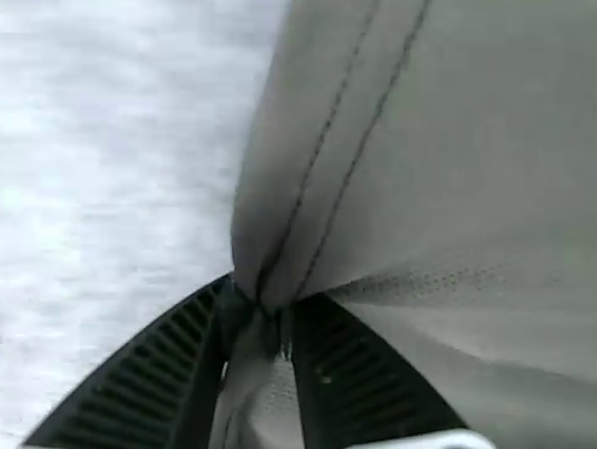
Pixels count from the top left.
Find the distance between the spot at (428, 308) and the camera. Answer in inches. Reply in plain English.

About 5.1 inches from the camera.

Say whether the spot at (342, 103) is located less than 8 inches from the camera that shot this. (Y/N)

Y

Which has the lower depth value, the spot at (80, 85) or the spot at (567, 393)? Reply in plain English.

That would be the spot at (80, 85).

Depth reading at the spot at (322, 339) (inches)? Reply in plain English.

Depth: 4.1 inches.

